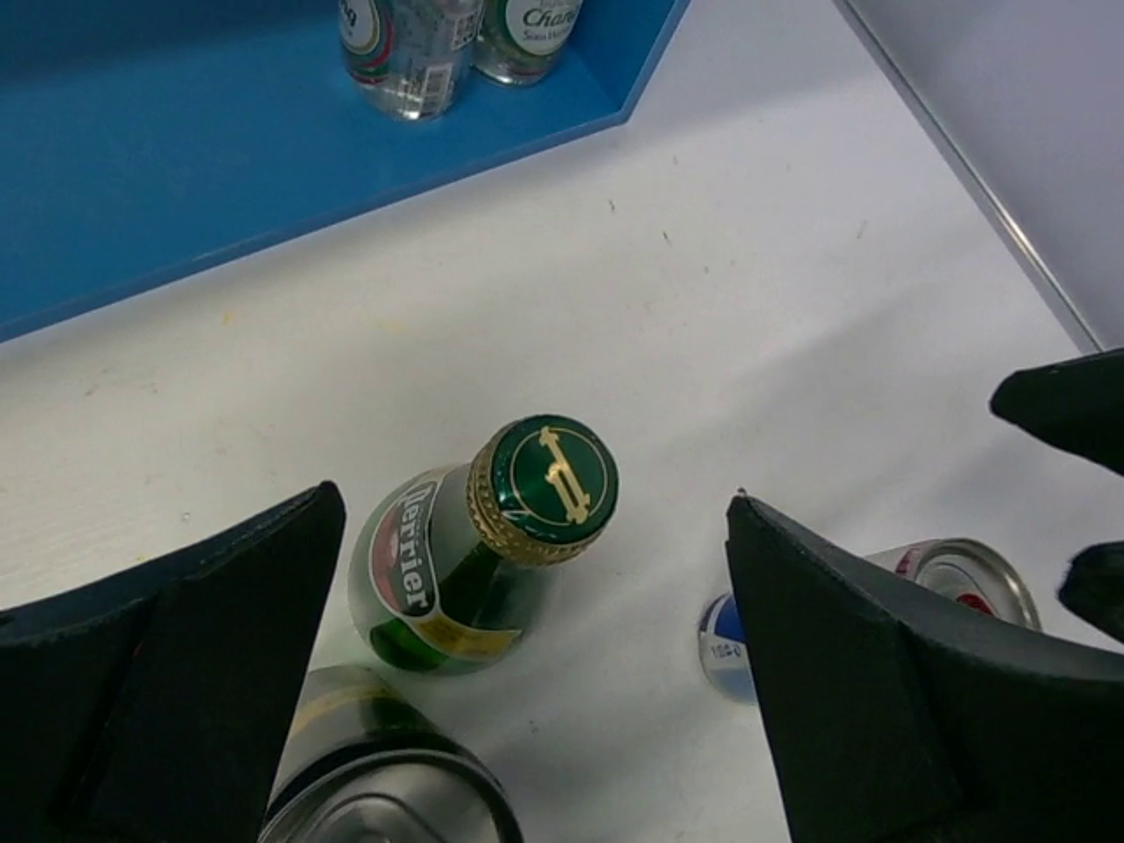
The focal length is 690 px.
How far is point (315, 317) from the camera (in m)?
0.318
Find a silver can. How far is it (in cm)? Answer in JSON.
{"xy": [373, 773], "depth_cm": 13.3}
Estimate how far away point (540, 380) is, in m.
0.343
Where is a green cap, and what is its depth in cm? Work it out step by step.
Position in the image: (545, 475)
Edges: (489, 543), (596, 436)
Apparent size = sqrt((596 - 489)**2 + (543 - 436)**2) = 151 px
True size ~ 2.8 cm
Depth = focal length * true size / apparent size = 690 * 2.8 / 151 = 12.8 cm
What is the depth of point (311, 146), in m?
0.337
